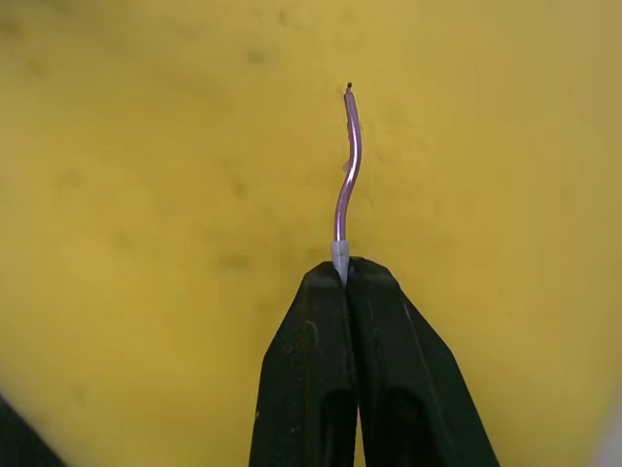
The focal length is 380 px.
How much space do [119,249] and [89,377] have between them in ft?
0.135

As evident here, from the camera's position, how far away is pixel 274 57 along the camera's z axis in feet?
0.531

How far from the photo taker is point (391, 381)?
6.0 centimetres

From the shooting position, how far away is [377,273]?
0.280 feet

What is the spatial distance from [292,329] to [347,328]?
0.034 ft

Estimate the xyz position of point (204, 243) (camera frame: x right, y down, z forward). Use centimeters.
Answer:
(-3.7, 0.4, 13.3)

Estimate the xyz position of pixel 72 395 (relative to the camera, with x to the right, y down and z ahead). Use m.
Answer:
(-0.072, 0.050, 0.114)

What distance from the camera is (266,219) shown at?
13.9cm

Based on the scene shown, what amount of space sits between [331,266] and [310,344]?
3.0 centimetres

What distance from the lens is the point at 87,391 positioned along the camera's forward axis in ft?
0.376

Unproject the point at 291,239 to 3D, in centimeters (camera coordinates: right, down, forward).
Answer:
(-0.6, 0.2, 13.8)

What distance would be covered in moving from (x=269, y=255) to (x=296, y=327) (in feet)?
0.217

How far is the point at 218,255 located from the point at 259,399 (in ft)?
0.258

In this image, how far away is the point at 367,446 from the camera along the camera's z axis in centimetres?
6.6

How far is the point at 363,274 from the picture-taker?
8.5 centimetres

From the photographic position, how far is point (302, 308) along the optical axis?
7.5 centimetres

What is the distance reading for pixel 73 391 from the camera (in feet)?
0.376

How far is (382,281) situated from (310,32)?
134 millimetres
